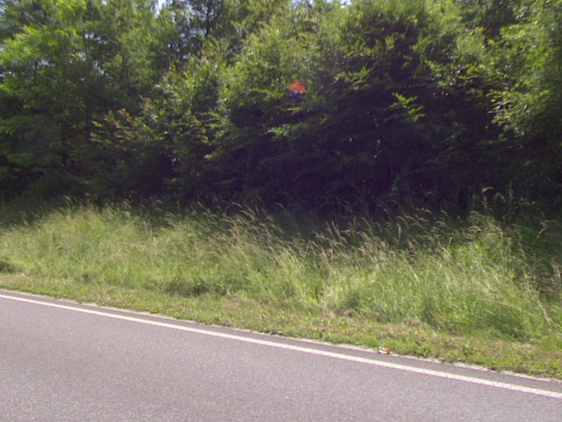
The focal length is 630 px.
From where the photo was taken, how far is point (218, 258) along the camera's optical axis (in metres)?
12.3

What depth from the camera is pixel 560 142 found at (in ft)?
43.1

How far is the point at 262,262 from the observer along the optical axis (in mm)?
11226

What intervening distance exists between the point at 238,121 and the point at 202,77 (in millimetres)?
1821

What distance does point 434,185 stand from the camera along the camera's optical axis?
1362 cm

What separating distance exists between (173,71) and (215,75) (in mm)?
4317

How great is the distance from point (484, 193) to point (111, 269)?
820 cm

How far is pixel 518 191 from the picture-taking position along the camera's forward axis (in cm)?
1292

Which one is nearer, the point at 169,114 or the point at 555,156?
the point at 555,156

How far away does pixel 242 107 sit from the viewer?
1762cm

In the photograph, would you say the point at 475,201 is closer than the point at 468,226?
No

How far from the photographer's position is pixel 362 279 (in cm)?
1075

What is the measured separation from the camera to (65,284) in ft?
42.2

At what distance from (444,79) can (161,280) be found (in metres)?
7.02

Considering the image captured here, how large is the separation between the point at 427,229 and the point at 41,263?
9.06 meters

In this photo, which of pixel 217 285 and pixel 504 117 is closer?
pixel 217 285

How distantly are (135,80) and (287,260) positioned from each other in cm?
1613

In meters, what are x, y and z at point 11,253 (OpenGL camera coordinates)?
(-7.52, -1.16, -17.50)

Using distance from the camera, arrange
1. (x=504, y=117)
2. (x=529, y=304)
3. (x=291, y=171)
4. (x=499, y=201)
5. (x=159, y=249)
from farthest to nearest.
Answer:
(x=291, y=171)
(x=159, y=249)
(x=499, y=201)
(x=504, y=117)
(x=529, y=304)

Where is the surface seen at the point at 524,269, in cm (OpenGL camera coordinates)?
(388, -90, -1027)

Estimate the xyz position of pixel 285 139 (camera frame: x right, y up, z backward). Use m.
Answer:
(0.10, 1.63, -14.79)

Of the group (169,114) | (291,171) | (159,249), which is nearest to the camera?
(159,249)

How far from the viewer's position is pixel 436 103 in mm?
13288
